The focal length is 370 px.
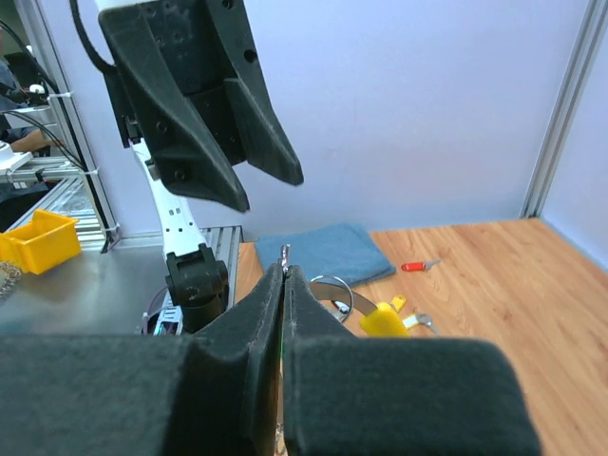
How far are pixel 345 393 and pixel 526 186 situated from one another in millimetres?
1037

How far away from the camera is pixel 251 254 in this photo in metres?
0.803

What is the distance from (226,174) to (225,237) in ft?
2.231

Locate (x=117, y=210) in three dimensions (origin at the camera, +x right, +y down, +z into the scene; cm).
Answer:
(-41.9, -3.5, 84.0)

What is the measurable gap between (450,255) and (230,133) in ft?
2.151

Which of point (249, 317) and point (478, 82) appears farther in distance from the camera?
point (478, 82)

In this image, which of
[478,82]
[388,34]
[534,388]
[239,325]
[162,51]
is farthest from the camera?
[478,82]

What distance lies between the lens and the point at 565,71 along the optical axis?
2.499 feet

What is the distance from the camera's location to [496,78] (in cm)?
75.8

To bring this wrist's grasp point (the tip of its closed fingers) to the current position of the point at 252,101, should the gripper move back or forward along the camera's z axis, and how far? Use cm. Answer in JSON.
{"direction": "forward", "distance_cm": 4.9}

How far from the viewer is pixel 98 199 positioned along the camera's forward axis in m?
0.804

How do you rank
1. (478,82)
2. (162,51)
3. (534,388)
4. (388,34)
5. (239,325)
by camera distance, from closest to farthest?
(239,325)
(162,51)
(534,388)
(388,34)
(478,82)

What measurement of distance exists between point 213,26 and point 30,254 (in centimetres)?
72.7

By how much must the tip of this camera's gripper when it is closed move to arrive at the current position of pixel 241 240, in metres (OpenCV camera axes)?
(-0.134, 0.016, 0.731)

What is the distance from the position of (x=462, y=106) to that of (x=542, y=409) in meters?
0.582

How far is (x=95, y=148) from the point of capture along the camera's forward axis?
75.9 cm

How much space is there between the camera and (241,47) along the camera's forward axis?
0.206m

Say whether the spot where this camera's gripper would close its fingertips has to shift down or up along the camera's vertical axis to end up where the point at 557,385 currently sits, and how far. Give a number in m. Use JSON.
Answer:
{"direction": "down", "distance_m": 0.202}

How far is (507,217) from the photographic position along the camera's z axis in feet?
3.099

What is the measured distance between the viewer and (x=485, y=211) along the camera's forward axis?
92.9 cm

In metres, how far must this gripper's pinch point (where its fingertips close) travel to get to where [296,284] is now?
0.031

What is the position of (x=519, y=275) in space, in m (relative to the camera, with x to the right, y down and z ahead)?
(0.420, 0.097, 0.707)

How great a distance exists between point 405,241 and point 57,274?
73.9 centimetres

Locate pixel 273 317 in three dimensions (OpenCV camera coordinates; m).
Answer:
(-0.007, 0.023, 0.092)

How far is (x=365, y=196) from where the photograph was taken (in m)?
0.876

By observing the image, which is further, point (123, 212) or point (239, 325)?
point (123, 212)

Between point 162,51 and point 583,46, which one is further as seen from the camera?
point 583,46
